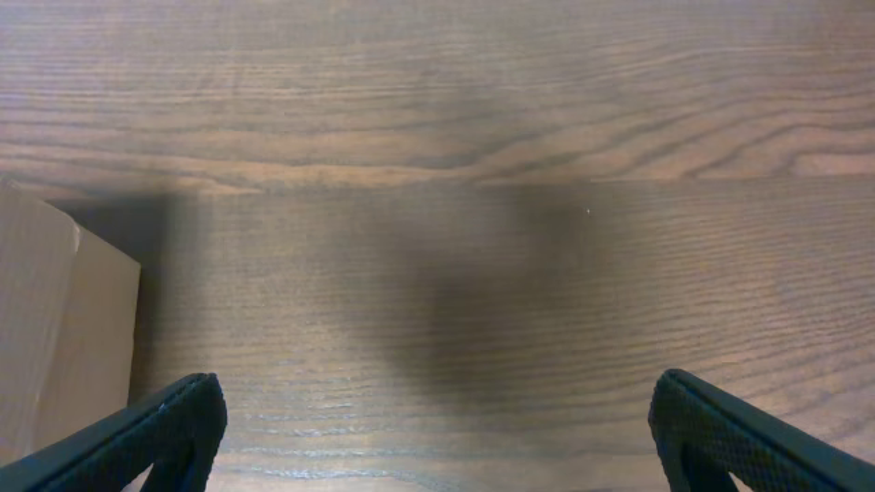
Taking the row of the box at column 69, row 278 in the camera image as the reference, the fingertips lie below it.
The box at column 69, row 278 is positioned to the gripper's left.
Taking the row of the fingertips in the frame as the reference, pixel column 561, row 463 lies below it.
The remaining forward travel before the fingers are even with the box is 9.6cm.
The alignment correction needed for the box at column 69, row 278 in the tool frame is 16.0cm left and 2.2cm down.
